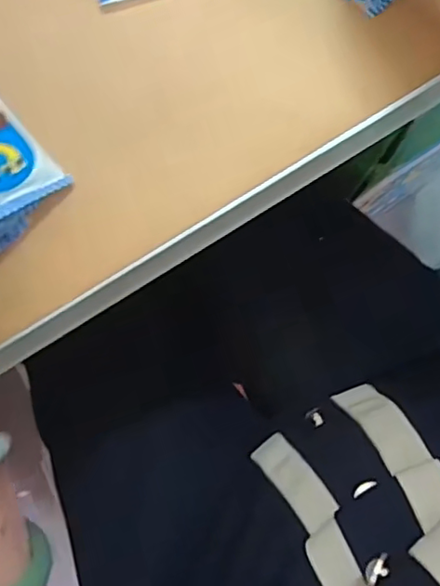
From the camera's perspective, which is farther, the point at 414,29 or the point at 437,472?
the point at 414,29

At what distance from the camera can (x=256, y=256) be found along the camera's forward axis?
0.548 meters

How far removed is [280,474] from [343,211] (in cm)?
26.8

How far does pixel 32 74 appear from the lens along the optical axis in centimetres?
31.5

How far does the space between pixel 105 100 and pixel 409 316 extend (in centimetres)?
32.3

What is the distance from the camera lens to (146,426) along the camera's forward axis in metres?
0.491

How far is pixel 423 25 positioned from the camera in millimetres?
327

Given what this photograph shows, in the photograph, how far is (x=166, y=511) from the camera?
0.427m

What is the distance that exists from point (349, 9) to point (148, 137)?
140 millimetres

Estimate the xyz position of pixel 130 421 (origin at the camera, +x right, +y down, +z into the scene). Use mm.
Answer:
(-74, 106, 498)

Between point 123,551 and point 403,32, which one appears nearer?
point 403,32

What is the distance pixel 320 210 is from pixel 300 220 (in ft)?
0.070

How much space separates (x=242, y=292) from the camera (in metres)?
0.547

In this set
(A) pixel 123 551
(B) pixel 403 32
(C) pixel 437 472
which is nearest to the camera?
(C) pixel 437 472

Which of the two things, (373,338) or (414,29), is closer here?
(414,29)

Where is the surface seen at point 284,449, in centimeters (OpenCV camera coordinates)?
(3.9, 9.6, 36.4)

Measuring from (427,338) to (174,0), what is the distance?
1.111 feet

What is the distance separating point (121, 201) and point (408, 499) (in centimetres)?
20.9

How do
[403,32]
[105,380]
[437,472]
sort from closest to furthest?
[437,472] < [403,32] < [105,380]

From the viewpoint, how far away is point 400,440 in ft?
1.087

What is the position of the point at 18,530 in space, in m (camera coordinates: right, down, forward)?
(-0.085, 0.100, 0.258)

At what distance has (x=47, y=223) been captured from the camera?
1.006 ft

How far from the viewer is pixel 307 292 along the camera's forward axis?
1.764 ft
